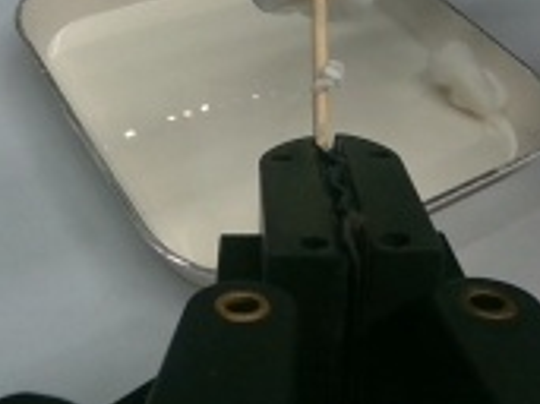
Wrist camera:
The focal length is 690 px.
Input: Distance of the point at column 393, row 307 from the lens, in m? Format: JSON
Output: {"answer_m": 0.080}
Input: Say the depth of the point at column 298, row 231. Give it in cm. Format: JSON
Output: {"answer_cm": 8.4}
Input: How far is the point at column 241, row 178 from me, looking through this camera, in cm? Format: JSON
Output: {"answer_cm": 21.9}
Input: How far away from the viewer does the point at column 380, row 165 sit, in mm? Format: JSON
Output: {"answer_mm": 100}
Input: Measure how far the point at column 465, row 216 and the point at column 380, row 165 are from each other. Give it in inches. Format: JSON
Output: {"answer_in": 5.1}
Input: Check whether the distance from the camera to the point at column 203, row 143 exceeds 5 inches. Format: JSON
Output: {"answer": true}
